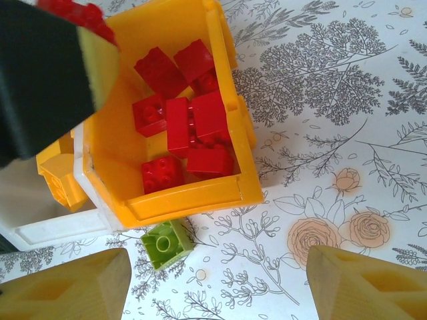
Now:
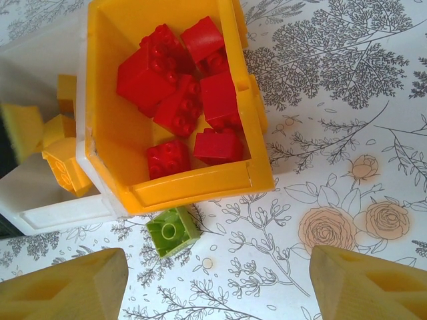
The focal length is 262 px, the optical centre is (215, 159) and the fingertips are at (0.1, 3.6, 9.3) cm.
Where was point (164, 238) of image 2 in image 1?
[158, 251]
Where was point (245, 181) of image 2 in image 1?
[235, 194]
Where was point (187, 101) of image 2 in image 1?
[180, 119]
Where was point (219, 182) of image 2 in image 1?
[211, 195]
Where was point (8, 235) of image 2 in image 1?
[2, 251]
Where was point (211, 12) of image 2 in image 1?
[203, 35]
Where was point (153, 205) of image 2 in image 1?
[147, 218]
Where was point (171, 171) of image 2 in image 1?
[165, 186]
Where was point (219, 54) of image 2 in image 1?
[210, 74]
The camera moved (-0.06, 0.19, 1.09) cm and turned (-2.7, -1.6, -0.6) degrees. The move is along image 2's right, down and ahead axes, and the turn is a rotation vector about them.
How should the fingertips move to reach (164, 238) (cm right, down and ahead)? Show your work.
Match in image 1: (158, 251)
Lens distortion: small
Corrected for the turn = (158, 251) rotated by (2.7, 1.6, 0.6) degrees = (166, 236)
Disparity in x = 166 - 164 = 2 px, too small to triangulate
Depth ≈ 21.6 cm
Right of the camera = (x - centre x) × depth / focal length = (164 - 215) × 21.6 / 262 = -4.2 cm
Down from the camera = (y - centre y) × depth / focal length = (238 - 159) × 21.6 / 262 = 6.5 cm
Offset = (right, down, depth) - fingertips = (-4.2, 6.5, 21.6) - (0.1, 3.6, 9.3) = (-4.3, 2.9, 12.3) cm
Between the fingers? no
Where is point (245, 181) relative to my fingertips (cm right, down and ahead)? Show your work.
Match in image 1: (235, 194)
Lens distortion: small
Corrected for the turn = (235, 194) rotated by (2.7, 1.6, 0.6) degrees = (242, 182)
Disparity in x = 242 - 245 = -3 px, too small to triangulate
Depth ≈ 18.4 cm
Right of the camera = (x - centre x) × depth / focal length = (245 - 215) × 18.4 / 262 = 2.1 cm
Down from the camera = (y - centre y) × depth / focal length = (181 - 159) × 18.4 / 262 = 1.5 cm
Offset = (right, down, depth) - fingertips = (2.1, 1.5, 18.4) - (0.1, 3.6, 9.3) = (2.0, -2.1, 9.1) cm
Between the fingers? no
